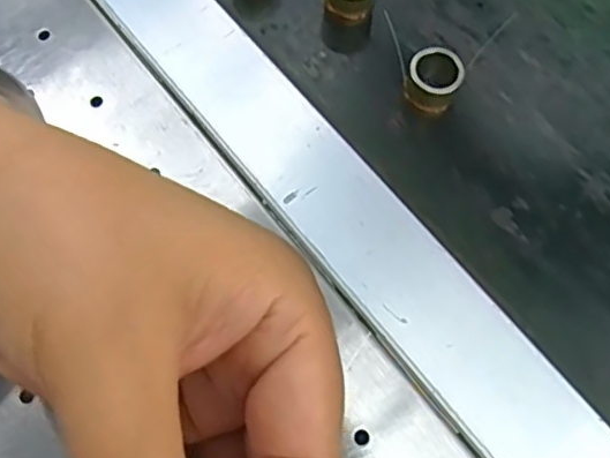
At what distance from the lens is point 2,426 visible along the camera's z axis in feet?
0.74

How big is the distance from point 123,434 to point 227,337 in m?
0.03

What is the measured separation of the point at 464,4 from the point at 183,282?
202 mm

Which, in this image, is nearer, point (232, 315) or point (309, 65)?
point (232, 315)

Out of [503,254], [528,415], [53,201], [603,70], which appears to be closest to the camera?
[53,201]

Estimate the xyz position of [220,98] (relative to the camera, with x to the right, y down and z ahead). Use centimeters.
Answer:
(-3.3, -5.1, 26.9)

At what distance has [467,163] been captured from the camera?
0.879 ft

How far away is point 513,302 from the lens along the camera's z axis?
9.87 inches

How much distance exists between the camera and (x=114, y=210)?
151 mm

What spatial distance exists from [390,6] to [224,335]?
0.618ft

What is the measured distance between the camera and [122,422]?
5.16 inches

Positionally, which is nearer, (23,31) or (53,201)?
(53,201)

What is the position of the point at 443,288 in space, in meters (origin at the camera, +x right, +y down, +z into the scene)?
(0.047, 0.020, 0.245)

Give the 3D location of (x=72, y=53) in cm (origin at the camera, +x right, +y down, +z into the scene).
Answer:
(-9.2, -6.9, 26.9)

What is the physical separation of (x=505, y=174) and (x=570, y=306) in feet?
0.17

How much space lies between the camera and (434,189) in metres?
0.26

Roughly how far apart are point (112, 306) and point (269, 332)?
0.115 feet

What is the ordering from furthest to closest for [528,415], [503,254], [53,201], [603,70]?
[603,70], [503,254], [528,415], [53,201]

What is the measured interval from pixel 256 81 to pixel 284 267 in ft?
0.43

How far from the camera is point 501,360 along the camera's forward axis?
238 millimetres

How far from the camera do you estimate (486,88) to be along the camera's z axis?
0.915ft

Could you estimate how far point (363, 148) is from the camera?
0.883 feet
